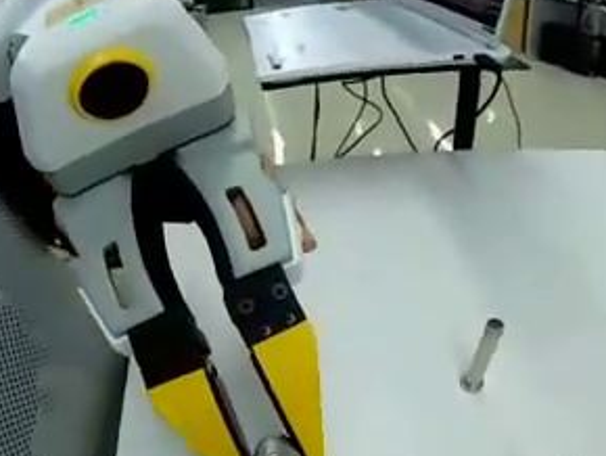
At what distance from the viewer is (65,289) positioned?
27.0 centimetres

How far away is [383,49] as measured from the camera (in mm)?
425

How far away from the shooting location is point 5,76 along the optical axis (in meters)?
0.122

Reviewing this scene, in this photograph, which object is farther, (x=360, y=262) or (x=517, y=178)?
(x=517, y=178)

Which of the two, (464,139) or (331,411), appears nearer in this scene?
(331,411)

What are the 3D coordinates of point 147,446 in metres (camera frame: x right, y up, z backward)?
(-0.095, -0.133, -0.236)

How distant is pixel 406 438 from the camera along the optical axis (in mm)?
239

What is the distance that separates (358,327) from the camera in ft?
1.028

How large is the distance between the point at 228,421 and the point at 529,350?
0.820 ft

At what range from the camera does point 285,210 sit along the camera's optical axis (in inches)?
6.17

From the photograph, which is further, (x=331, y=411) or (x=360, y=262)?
(x=360, y=262)

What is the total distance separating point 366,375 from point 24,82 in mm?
254

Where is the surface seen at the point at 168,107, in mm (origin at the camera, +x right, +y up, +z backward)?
(-44, 41, -141)

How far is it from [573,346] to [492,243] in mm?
131

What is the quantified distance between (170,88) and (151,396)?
9.9cm

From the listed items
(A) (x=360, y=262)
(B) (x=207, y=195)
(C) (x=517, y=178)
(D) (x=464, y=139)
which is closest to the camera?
(B) (x=207, y=195)

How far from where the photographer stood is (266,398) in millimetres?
266

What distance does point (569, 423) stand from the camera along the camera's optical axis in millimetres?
233

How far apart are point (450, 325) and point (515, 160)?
319 mm

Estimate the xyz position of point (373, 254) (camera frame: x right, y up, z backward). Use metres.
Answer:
(0.061, -0.022, -0.382)

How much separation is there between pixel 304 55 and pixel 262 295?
34.8 centimetres

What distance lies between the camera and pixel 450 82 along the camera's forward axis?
10.952 feet

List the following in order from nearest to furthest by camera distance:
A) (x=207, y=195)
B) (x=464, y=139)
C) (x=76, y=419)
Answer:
(x=207, y=195) < (x=76, y=419) < (x=464, y=139)
